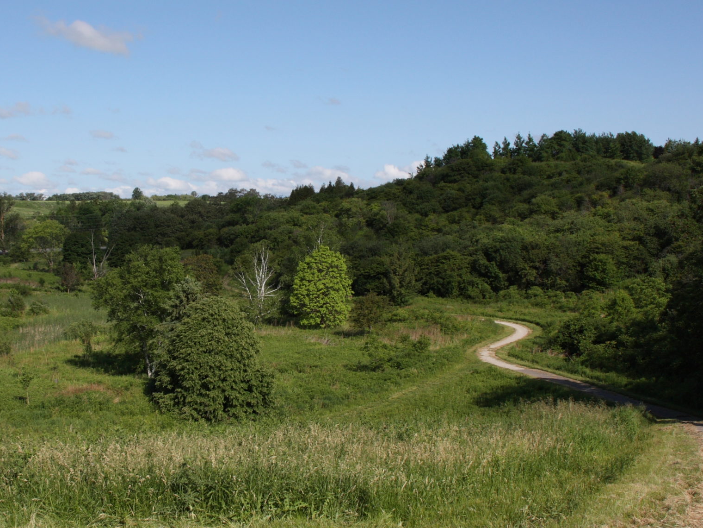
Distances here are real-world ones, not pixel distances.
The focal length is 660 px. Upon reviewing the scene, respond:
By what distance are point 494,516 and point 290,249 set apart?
63640mm

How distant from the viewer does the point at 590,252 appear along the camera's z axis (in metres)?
61.7

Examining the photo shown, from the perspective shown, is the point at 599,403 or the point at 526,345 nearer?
the point at 599,403

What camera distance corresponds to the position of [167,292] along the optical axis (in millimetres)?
30034

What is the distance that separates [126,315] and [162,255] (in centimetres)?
372

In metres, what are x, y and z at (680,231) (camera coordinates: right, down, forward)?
(10.93, -1.06, 24.17)

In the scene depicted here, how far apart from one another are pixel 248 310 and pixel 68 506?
93.8 ft

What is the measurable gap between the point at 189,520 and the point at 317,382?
71.7 ft

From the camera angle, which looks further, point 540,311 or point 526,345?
point 540,311

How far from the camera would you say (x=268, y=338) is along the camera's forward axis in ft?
140

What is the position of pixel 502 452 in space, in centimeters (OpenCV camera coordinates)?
(210, 267, 976)

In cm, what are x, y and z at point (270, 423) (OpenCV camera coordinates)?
(-237, 459, 1894)

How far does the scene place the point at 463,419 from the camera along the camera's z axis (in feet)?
53.0

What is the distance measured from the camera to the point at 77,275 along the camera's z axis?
70.6 m

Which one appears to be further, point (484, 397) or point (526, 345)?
point (526, 345)

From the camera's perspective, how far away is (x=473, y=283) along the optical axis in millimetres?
61756

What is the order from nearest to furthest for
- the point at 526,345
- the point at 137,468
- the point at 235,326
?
the point at 137,468
the point at 235,326
the point at 526,345

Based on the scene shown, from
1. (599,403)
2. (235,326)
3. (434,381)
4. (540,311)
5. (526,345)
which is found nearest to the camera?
(599,403)

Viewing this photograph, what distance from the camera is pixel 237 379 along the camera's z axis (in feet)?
72.7

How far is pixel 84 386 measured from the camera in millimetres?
26244

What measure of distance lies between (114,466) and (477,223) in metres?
76.7

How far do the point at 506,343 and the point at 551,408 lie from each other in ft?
76.1

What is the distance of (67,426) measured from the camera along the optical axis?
18.0 m
